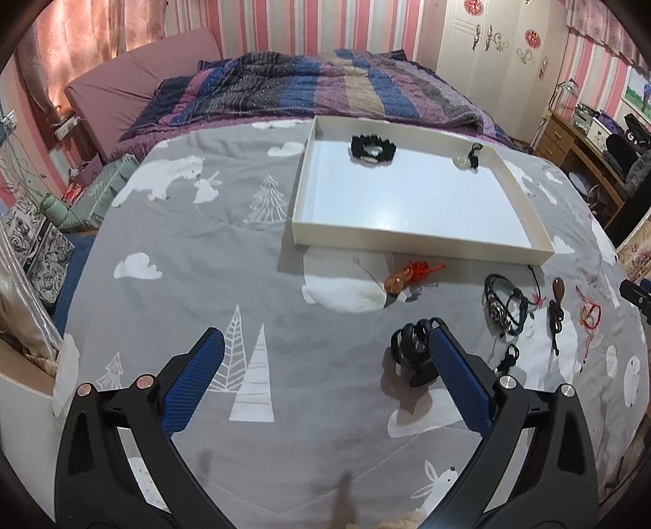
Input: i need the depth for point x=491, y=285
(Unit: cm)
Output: ~22.3 cm.
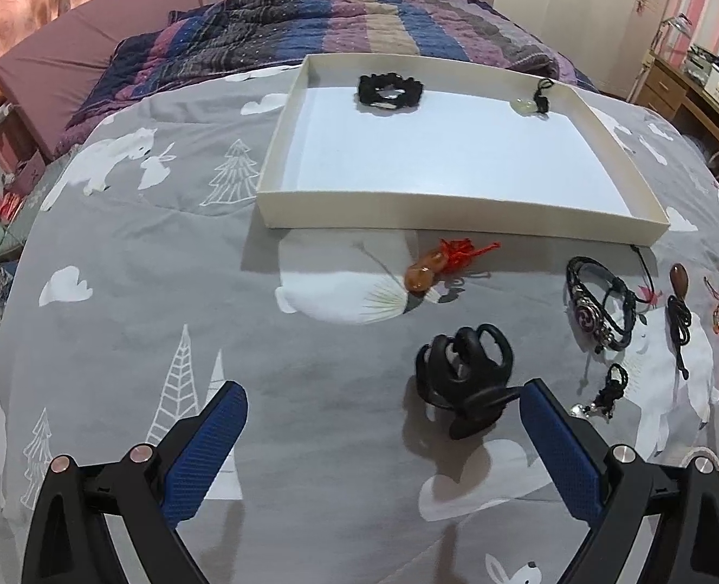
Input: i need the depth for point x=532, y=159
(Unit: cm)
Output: ~26.2 cm.
